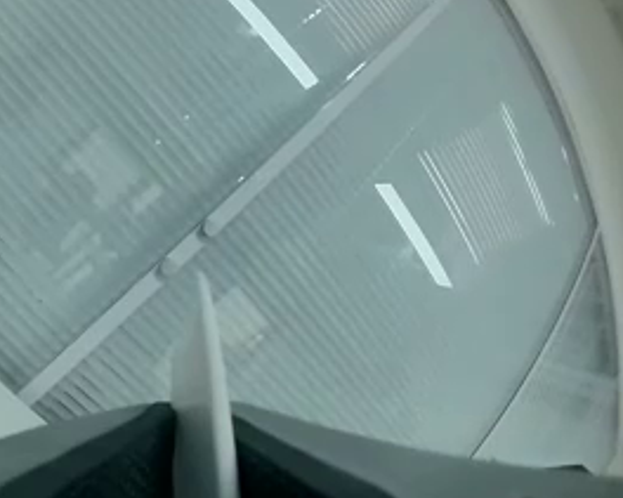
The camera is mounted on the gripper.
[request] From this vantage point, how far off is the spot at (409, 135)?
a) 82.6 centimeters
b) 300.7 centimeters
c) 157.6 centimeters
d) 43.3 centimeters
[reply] a) 82.6 centimeters
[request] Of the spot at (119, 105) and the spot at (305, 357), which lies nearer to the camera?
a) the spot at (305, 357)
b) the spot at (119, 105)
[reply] b) the spot at (119, 105)
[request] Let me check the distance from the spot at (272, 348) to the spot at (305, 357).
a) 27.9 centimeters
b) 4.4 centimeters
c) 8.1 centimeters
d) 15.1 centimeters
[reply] c) 8.1 centimeters
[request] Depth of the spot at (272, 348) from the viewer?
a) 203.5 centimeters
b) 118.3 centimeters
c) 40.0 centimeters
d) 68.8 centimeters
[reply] d) 68.8 centimeters
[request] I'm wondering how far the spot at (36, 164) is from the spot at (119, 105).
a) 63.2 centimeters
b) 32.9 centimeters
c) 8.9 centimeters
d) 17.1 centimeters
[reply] d) 17.1 centimeters
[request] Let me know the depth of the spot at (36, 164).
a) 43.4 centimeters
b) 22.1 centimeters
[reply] a) 43.4 centimeters
